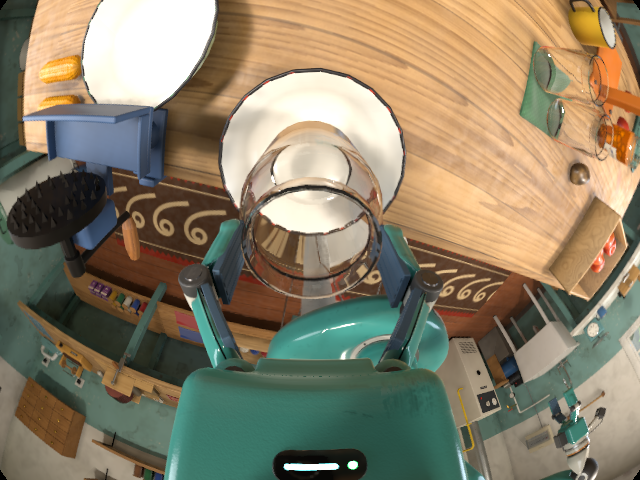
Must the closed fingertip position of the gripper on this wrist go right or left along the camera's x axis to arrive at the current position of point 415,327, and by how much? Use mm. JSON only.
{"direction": "right", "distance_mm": 40}

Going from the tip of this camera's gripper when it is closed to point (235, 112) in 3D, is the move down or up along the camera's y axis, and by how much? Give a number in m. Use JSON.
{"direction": "up", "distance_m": 0.133}

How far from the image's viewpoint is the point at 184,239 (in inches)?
52.36

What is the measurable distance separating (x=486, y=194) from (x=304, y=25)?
1.272 feet

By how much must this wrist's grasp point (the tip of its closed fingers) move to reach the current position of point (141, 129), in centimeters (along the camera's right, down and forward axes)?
(-14.7, -9.7, 1.1)

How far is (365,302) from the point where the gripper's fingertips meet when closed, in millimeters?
377

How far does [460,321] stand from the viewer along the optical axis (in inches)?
79.31

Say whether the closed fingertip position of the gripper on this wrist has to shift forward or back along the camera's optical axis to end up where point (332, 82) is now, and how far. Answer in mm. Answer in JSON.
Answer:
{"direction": "forward", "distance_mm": 75}

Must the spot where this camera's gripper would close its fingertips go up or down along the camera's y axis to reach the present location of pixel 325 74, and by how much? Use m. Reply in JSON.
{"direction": "up", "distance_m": 0.166}

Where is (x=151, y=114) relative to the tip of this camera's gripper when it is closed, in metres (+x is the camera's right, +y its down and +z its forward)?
(-0.144, -0.114, 0.016)

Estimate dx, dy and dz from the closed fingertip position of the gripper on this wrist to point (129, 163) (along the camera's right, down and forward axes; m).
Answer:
(-0.184, -0.079, 0.037)

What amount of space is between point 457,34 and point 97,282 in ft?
7.624

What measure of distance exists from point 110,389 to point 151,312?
649 millimetres

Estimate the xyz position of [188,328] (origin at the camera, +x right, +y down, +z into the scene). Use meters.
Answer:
(-1.029, 0.693, 1.575)

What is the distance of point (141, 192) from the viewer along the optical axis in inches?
44.16

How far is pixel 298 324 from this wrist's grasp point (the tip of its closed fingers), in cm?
41.2

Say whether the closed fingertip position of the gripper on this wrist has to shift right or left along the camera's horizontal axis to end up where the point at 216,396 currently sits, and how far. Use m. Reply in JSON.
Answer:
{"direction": "left", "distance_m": 0.019}

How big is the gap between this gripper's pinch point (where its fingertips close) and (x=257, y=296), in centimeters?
162.2

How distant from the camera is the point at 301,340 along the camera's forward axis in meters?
0.473

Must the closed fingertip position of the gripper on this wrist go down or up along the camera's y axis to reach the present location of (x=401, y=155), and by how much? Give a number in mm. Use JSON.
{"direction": "up", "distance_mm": 98}
